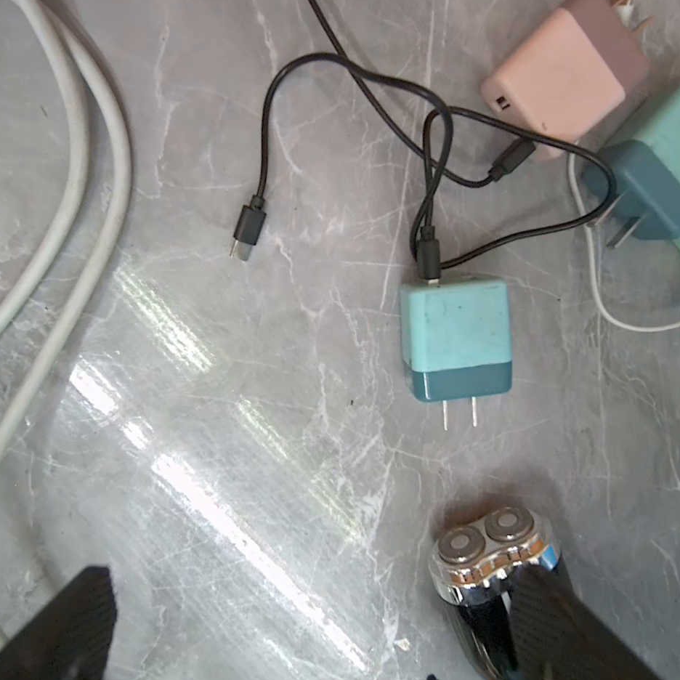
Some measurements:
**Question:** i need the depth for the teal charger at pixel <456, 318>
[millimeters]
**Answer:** I'd estimate 195 mm.

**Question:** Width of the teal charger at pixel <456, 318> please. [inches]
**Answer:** About 1.7 in across.

